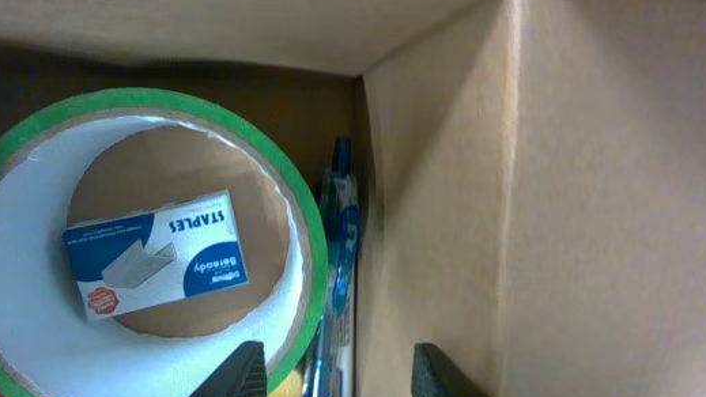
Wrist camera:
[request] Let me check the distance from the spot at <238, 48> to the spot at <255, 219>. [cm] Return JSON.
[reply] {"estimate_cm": 6.3}
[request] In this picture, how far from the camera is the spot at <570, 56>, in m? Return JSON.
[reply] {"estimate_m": 0.073}
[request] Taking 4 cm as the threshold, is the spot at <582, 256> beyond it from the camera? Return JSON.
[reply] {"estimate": true}
